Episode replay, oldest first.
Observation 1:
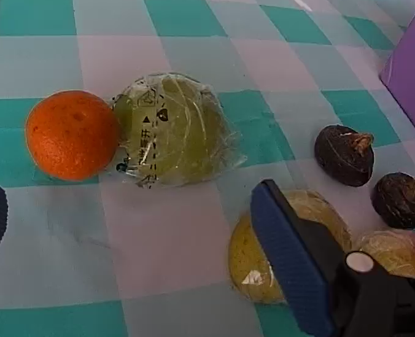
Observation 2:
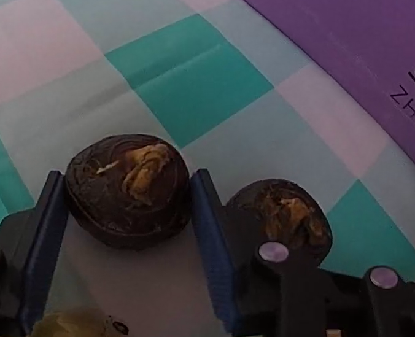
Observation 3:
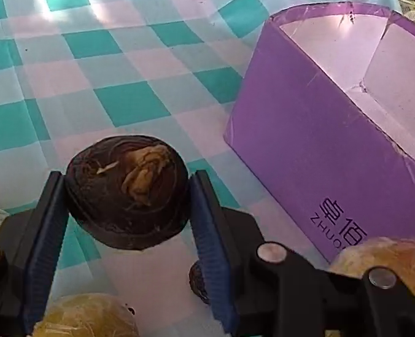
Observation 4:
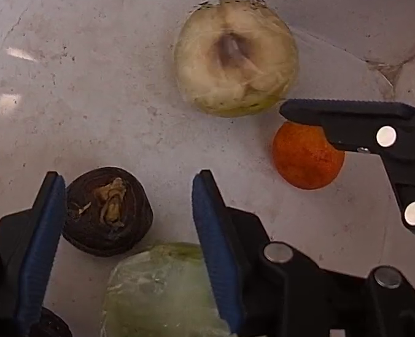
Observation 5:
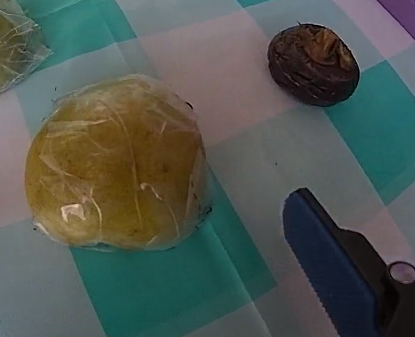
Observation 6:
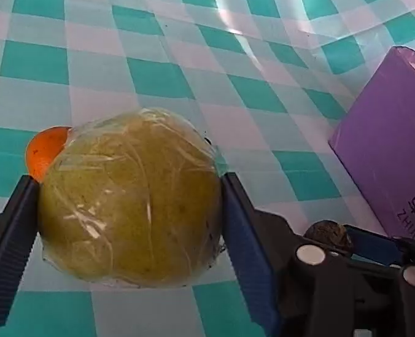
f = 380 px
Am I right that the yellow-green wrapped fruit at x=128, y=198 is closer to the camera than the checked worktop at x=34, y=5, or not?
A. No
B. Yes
B
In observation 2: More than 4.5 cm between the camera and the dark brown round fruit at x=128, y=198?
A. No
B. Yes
B
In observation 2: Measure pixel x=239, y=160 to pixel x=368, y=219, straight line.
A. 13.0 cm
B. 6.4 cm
B
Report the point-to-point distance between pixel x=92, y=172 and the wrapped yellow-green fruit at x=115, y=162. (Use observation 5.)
0.7 cm.
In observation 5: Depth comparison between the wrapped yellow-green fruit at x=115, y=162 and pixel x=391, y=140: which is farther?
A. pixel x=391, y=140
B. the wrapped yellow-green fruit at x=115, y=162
A
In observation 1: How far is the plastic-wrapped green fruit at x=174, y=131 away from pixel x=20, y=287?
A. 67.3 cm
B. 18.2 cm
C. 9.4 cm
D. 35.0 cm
C
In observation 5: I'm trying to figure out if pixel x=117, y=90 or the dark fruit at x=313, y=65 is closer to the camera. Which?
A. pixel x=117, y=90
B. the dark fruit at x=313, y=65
A
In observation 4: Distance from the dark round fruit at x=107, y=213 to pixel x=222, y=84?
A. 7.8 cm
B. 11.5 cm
A
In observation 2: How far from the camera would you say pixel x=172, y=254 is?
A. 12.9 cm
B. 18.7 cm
A
